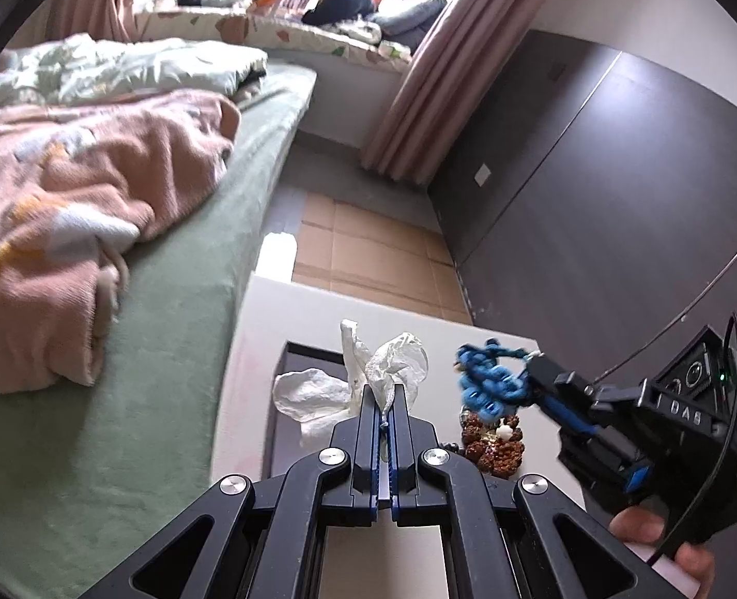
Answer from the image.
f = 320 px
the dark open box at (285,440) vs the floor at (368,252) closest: dark open box
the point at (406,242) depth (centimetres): 134
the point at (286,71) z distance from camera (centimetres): 102
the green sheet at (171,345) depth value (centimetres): 24
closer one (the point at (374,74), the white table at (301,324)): white table at (301,324)
